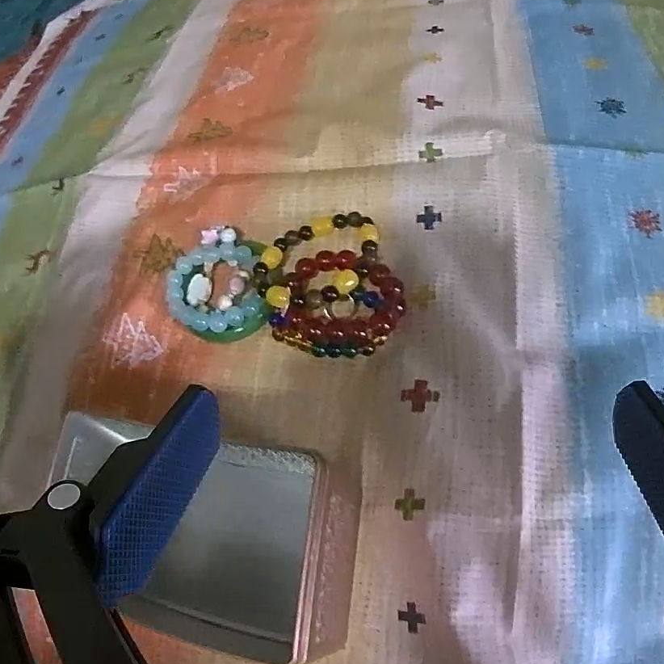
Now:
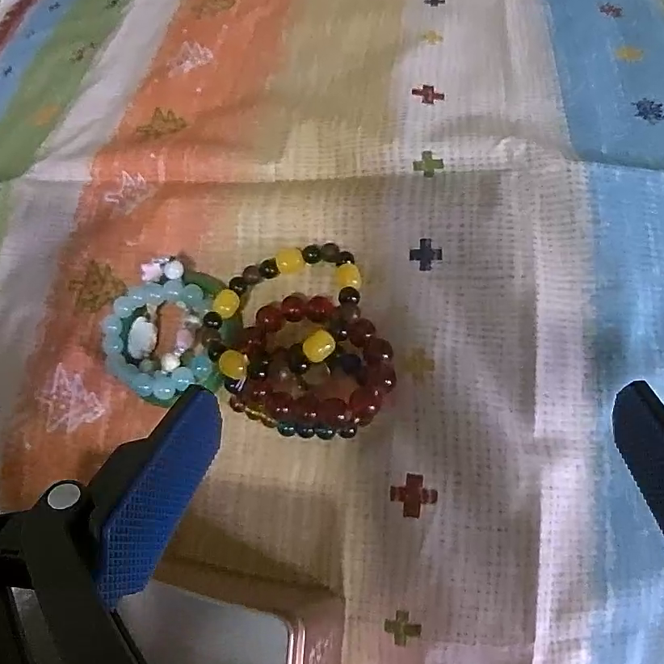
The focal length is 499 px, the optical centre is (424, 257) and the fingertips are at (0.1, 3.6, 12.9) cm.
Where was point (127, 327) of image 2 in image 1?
[186, 281]
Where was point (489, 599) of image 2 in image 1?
[482, 477]
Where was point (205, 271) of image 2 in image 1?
[251, 238]
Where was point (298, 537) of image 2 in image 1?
[325, 435]
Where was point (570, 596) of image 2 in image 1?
[552, 480]
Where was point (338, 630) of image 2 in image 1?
[356, 509]
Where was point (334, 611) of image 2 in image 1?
[352, 492]
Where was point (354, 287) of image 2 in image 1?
[373, 240]
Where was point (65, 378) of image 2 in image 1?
[130, 324]
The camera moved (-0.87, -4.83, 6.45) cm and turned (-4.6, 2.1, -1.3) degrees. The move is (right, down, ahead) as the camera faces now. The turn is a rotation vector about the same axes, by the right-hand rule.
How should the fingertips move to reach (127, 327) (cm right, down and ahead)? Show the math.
In image 1: (186, 281)
Lens distortion: too large to triangulate
Depth by eye ~ 22.9 cm
Right of the camera ~ -15.8 cm
Down from the camera ~ 3.7 cm
Offset = (right, down, depth) - fingertips = (-15.8, 3.7, 22.9) - (0.1, 3.6, 12.9) = (-15.9, 0.1, 10.0) cm
Between the fingers? no
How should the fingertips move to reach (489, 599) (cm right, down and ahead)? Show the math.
In image 1: (482, 477)
Lens distortion: too large to triangulate
Depth by eye ~ 16.2 cm
Right of the camera ~ 2.6 cm
Down from the camera ~ 13.6 cm
Offset = (right, down, depth) - fingertips = (2.6, 13.6, 16.2) - (0.1, 3.6, 12.9) = (2.5, 10.0, 3.3) cm
Between the fingers? no
